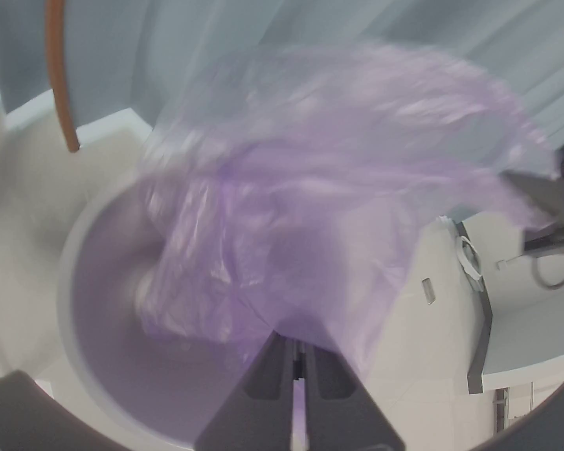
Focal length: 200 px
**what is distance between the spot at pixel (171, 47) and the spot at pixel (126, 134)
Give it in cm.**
22 cm

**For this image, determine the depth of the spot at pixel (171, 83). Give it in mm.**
264 mm

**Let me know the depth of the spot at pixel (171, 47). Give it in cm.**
22 cm

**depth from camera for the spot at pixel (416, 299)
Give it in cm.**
65 cm

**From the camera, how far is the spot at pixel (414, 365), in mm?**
516 mm

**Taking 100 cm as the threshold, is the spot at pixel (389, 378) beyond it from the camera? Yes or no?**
no

